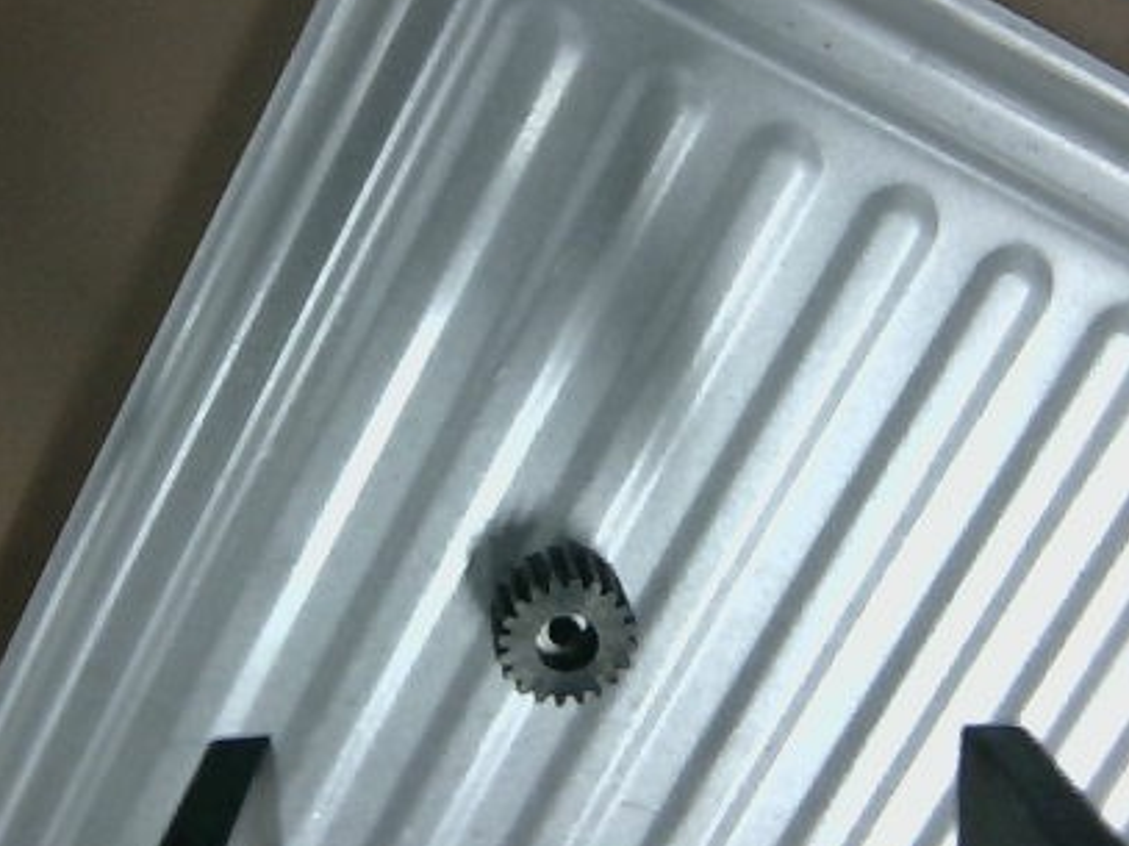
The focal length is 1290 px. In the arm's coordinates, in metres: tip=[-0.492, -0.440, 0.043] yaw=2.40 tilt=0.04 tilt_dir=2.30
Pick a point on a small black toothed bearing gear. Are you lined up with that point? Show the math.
Small black toothed bearing gear: at (561, 617)
Spot straight below the gripper: (589, 679)
Error right in the image ≈ -0.004 m
Error up in the image ≈ 0.009 m
Image right, in the arm's axes = (cos(yaw), sin(yaw)) = (cos(2.40), sin(2.40)) = (-0.737, 0.675)
Image up, in the arm's axes = (-sin(yaw), cos(yaw)) = (-0.675, -0.737)
Move = error right × image right + error up × image up = -0.004 × (-0.737, 0.675) + 0.009 × (-0.675, -0.737) = (-0.003, -0.009) m
Target = tip + move = (-0.492, -0.440) + (-0.003, -0.009) = (-0.495, -0.449) m
Length of the move = √((-0.003)² + (-0.009)²) = 0.009 m
Lined up (within 0.02 m)? 0.009 < 0.02, so yes
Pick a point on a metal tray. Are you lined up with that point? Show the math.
Metal tray: at (661, 228)
Spot straight below the gripper: (589, 679)
Error right in the image ≈ 0.012 m
Error up in the image ≈ 0.065 m
Image right, in the arm's axes = (cos(yaw), sin(yaw)) = (cos(2.40), sin(2.40)) = (-0.737, 0.675)
Image up, in the arm's axes = (-sin(yaw), cos(yaw)) = (-0.675, -0.737)
Move = error right × image right + error up × image up = 0.012 × (-0.737, 0.675) + 0.065 × (-0.675, -0.737) = (-0.053, -0.040) m
Target = tip + move = (-0.492, -0.440) + (-0.053, -0.040) = (-0.545, -0.480) m
Length of the move = √((-0.053)² + (-0.040)²) = 0.066 m
Lined up (within 0.02 m)? 0.066 ≥ 0.02, so no
